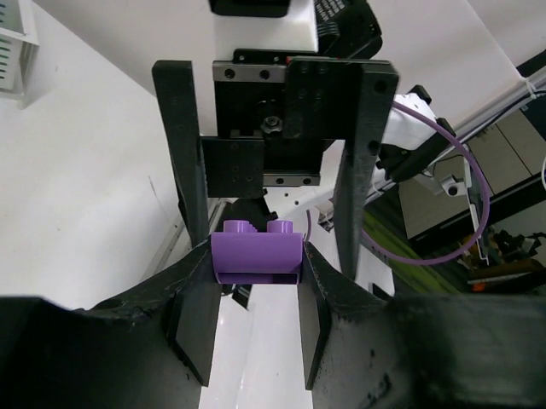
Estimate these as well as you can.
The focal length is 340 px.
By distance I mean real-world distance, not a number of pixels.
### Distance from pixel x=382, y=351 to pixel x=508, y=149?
A straight line from pixel x=508, y=149 to pixel x=382, y=351 would be 361.7 cm long.

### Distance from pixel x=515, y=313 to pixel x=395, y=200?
A straight line from pixel x=395, y=200 to pixel x=515, y=313 would be 390.6 cm long.

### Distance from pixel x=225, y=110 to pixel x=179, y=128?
A straight line from pixel x=179, y=128 to pixel x=225, y=110 would be 4.2 cm long.

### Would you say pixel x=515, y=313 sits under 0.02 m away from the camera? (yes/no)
No.

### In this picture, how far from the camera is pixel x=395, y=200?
The range from the camera to pixel x=395, y=200 is 370.4 cm.

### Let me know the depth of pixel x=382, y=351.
From the viewpoint of this photo, pixel x=382, y=351 is 4.4 cm away.

